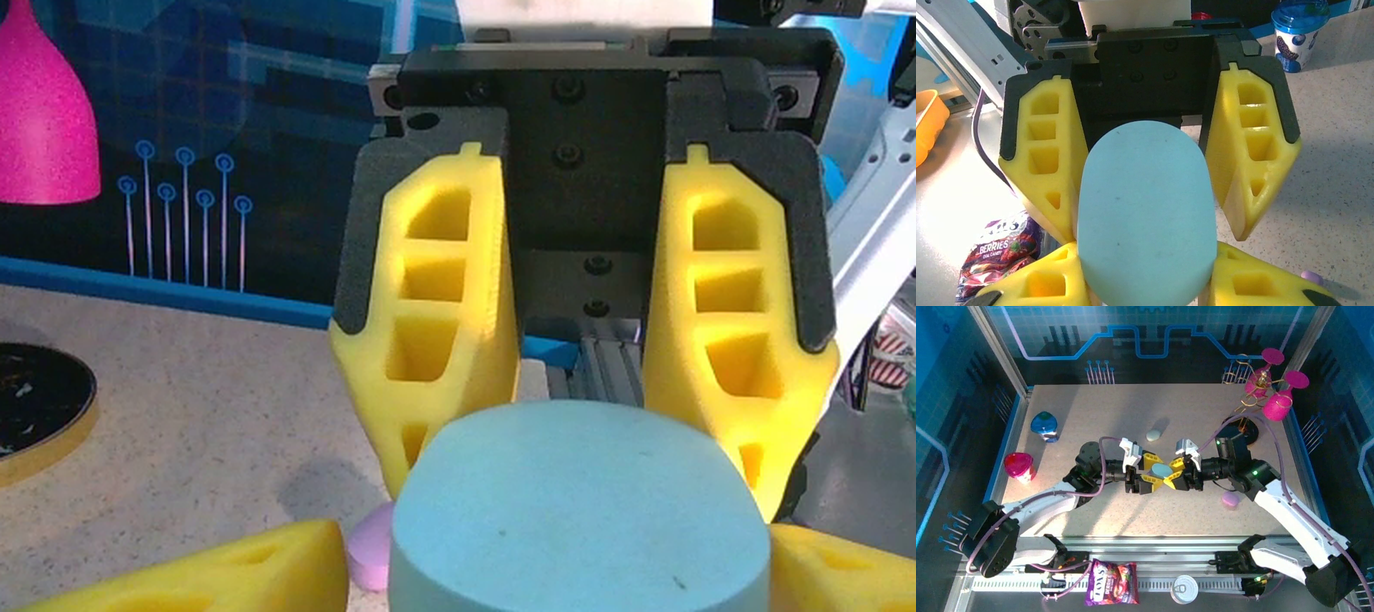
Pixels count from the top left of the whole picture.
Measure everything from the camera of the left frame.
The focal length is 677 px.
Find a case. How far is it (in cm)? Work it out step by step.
Location: (579, 566)
Edge pixels: (392, 565), (769, 565)
Span in the image = 769 - 392 = 377 px
Real span ≈ 3.5 cm
Distance = focal length * real span / span in the image = 677 * 3.5 / 377 = 6.3 cm
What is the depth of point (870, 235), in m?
0.380
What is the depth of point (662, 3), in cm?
13.2
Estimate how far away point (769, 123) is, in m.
0.116
